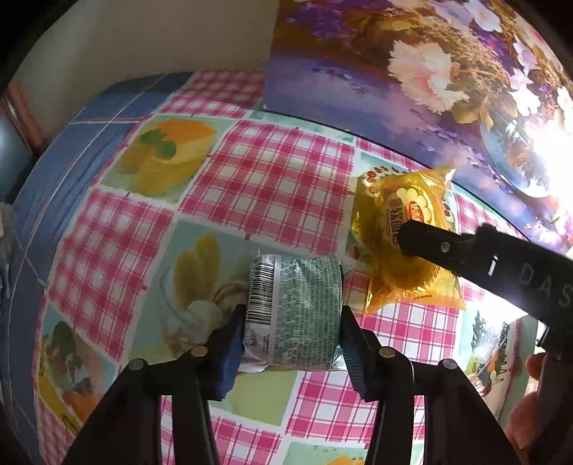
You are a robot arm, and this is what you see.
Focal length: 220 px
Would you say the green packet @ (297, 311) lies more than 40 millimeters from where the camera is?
Yes
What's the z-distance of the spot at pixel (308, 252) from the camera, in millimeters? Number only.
150
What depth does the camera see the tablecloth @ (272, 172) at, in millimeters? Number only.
173
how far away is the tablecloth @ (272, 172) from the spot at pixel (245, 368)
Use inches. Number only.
5.7
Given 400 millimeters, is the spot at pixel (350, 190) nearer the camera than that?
Yes
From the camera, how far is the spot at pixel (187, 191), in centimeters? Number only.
15.9
